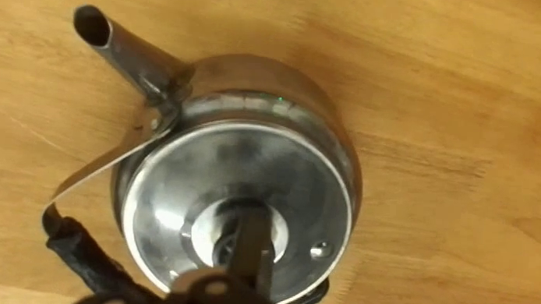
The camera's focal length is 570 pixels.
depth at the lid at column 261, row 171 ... 21.2 cm
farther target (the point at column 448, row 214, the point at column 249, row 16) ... the point at column 448, row 214
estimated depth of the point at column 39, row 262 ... 33.0 cm
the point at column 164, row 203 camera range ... 21.5 cm
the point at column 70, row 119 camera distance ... 29.4 cm
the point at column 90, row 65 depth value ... 28.2 cm
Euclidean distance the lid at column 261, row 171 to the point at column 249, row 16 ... 9.5 cm
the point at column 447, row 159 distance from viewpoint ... 31.4 cm
